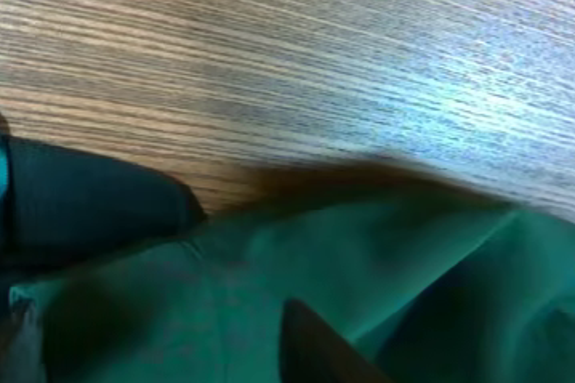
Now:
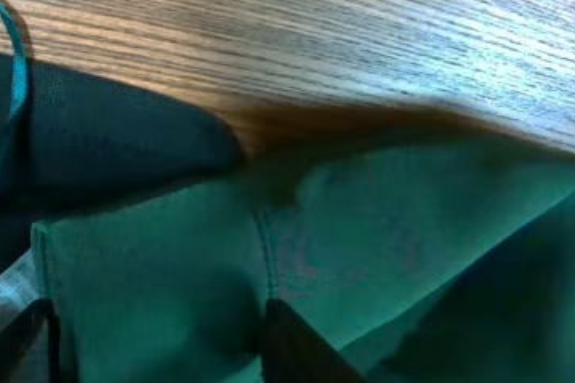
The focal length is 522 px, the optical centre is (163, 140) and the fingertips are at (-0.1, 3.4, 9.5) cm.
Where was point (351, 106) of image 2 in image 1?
[295, 164]
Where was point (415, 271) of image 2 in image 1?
[349, 317]
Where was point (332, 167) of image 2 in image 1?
[275, 227]
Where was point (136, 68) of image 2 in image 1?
[103, 140]
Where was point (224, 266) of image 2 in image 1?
[182, 317]
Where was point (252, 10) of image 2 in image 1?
[200, 87]
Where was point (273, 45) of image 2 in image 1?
[221, 115]
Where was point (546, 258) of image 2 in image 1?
[476, 294]
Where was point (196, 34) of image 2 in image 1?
[153, 109]
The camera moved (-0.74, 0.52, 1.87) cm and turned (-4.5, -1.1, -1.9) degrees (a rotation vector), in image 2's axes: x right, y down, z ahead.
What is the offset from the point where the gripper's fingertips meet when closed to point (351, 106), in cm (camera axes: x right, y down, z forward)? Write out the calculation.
In image 1: (295, 164)
Lens distortion: small
Without the rotation = (295, 164) rotated by (4.5, 1.1, 1.9) degrees = (305, 128)
Shift in x = 305 - 351 = -46 px
Pixels from centre = 305 - 163 = 142 px
Depth = (focal length * move right - pixels from centre * move ahead) / shift = (522 * (-0.74) - 142 * 1.87) / (-46) = (-386.28 - 265.54) / (-46) = -651.82 / (-46) = 14.2 cm
Right of the camera = (x - centre x) * depth / focal length = (351 - 163) * 14.2 / 522 = 5.1 cm
Down from the camera = (y - centre y) * depth / focal length = (106 - 140) * 14.2 / 522 = -0.9 cm
From the fingertips = (right, down, depth) - fingertips = (5.1, -0.9, 14.2) - (-0.1, 3.4, 9.5) = (5.2, -4.3, 4.7) cm
Would the fingertips close on that exact spot? no
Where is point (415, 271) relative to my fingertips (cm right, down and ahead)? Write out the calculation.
In image 1: (349, 317)
Lens distortion: small
Without the rotation = (349, 317) rotated by (4.5, 1.1, 1.9) degrees = (351, 279)
Shift in x = 351 - 415 = -64 px
Pixels from centre = 351 - 163 = 188 px
Depth = (focal length * move right - pixels from centre * move ahead) / shift = (522 * (-0.74) - 188 * 1.87) / (-64) = (-386.28 - 351.56) / (-64) = -737.84 / (-64) = 11.5 cm
Right of the camera = (x - centre x) * depth / focal length = (415 - 163) * 11.5 / 522 = 5.6 cm
Down from the camera = (y - centre y) * depth / focal length = (271 - 140) * 11.5 / 522 = 2.9 cm
From the fingertips = (right, down, depth) - fingertips = (5.6, 2.9, 11.5) - (-0.1, 3.4, 9.5) = (5.7, -0.5, 2.0) cm
Would the fingertips close on that exact spot? no
